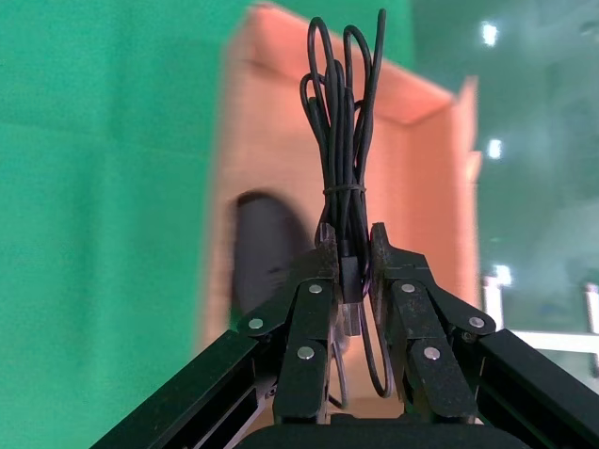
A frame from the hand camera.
Work out how far the surface at 306,126 is from the camera's viewpoint. (Unit: centimeters) Return JSON. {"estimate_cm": 31}
Work out how far the box floor at 388,178 is from the camera's viewpoint. (Unit: centimeters) Return JSON. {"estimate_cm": 35}
Work out how far the surface at 360,280 is from the camera's viewpoint. (Unit: centimeters) Return JSON. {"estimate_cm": 14}
